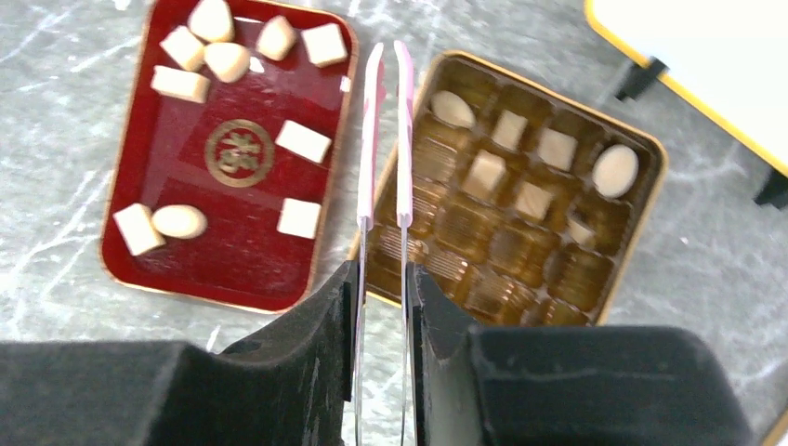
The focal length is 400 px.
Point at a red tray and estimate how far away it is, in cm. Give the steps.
Position in the image: (242, 267)
Opposite edges: (126, 127), (333, 171)
Size in the image = sqrt((333 - 126)^2 + (171 - 127)^2) = 212 px
Actual size: about 16.5 cm
Distance from the camera = focal length * actual size / size in the image = 400 * 16.5 / 212 = 31.1 cm
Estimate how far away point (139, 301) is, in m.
0.33
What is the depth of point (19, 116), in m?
0.33
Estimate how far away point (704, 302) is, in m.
0.34
